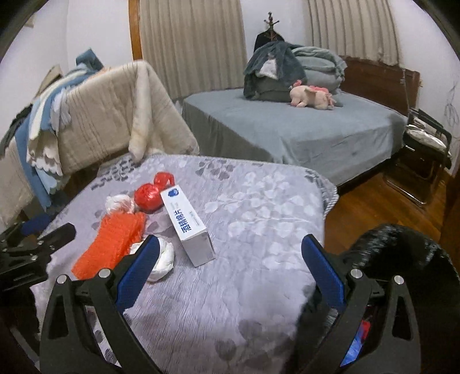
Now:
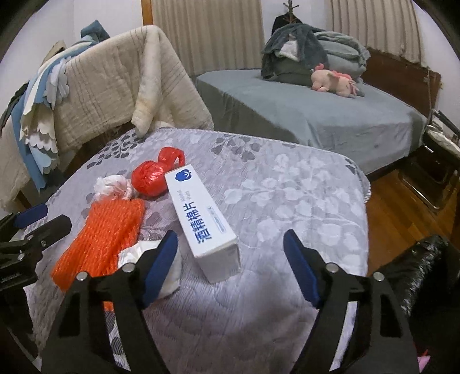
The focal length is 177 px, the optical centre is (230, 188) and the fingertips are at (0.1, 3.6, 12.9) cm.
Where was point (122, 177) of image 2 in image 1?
[127, 196]
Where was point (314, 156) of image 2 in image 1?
[278, 171]
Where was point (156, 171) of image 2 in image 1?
[153, 190]
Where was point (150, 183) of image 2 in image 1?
[149, 200]
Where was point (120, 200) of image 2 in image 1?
[126, 214]
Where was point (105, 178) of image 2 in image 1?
[113, 197]
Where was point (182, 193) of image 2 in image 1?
[173, 204]
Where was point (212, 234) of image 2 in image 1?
[192, 227]
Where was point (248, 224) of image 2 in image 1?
[222, 226]
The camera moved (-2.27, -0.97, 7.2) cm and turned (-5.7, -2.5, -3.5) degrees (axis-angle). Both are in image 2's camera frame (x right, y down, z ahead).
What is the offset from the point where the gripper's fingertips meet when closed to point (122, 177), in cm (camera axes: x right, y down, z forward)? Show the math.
Match in image 1: (127, 196)
Lens distortion: too large to triangulate
Estimated depth ~ 20.4 cm
Right of the camera ~ -14.5 cm
Down from the camera ~ -1.5 cm
From the fingertips = (right, down, depth) - fingertips = (-14.5, -1.5, 20.4) - (0.1, 3.6, 12.9) = (-14.6, -5.1, 7.5) cm
Between the fingers? no
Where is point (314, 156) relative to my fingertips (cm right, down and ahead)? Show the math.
Match in image 1: (278, 171)
Lens distortion: too large to triangulate
Estimated depth ~ 25.7 cm
Right of the camera ~ 13.3 cm
Down from the camera ~ -5.2 cm
From the fingertips = (right, down, depth) - fingertips = (13.3, -5.2, 25.7) - (0.1, 3.6, 12.9) = (13.2, -8.8, 12.8) cm
Between the fingers? no
